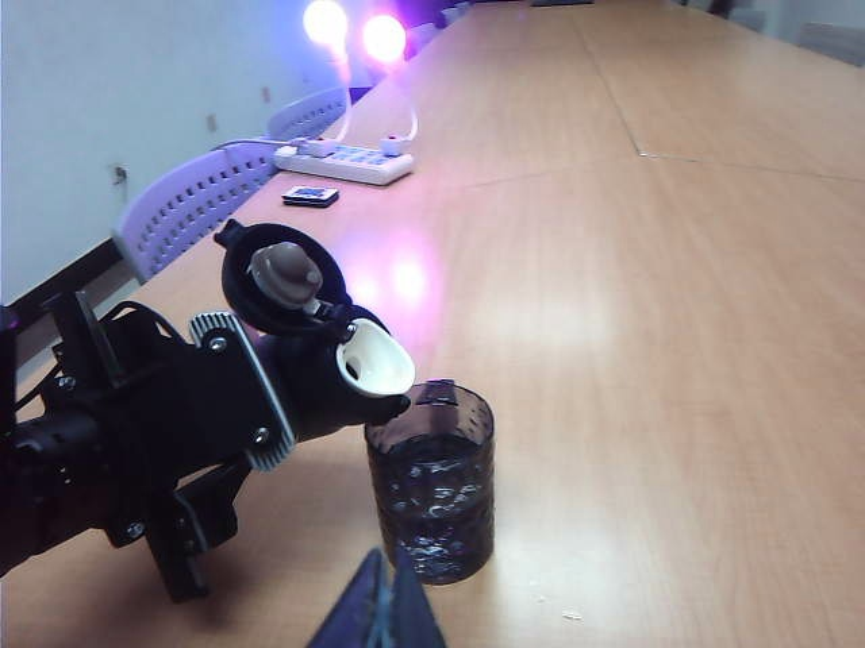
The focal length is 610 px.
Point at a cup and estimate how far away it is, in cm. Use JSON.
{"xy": [454, 523], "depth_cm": 35.8}
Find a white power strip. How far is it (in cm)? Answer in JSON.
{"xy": [349, 162], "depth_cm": 112.6}
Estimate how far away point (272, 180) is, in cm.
117.5
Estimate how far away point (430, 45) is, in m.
2.96
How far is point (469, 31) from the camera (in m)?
3.41
